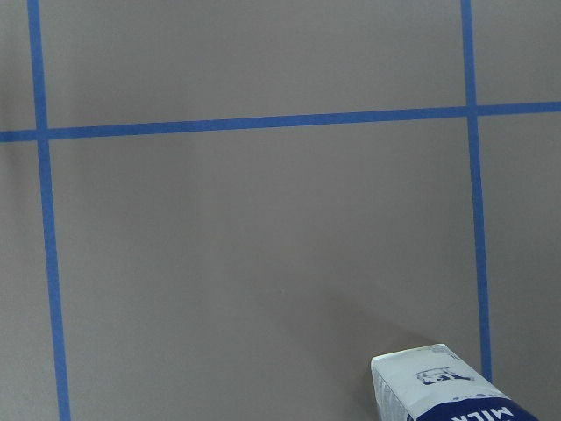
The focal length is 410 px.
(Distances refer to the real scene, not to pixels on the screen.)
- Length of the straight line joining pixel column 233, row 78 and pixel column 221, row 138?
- approximately 0.057 metres
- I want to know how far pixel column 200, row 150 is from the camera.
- approximately 0.378 metres
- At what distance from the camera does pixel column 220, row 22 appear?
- approximately 0.378 metres
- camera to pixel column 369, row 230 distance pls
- approximately 0.389 metres
